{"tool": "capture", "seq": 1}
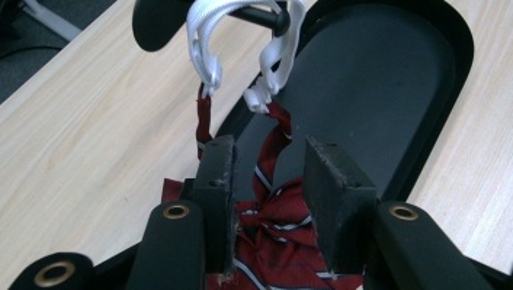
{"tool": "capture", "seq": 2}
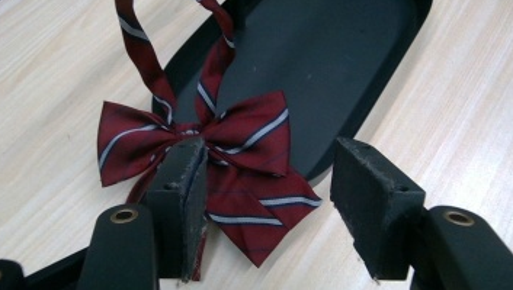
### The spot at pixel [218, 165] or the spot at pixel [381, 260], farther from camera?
the spot at pixel [218, 165]

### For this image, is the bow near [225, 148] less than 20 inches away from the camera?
yep

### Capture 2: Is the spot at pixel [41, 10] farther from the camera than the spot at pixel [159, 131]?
yep

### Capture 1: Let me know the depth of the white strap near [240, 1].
about 4.0 inches

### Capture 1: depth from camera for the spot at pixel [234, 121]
about 11.3 inches

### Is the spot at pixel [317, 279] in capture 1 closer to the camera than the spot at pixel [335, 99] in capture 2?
yep

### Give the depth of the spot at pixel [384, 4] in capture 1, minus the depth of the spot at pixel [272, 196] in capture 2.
5.6 inches

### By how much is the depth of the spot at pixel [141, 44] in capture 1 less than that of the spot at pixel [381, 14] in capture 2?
8.0 inches

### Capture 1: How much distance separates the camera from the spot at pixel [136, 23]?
about 3.9 inches

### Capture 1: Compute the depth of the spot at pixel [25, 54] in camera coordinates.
about 53.1 inches

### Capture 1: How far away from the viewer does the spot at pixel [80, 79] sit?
about 13.7 inches

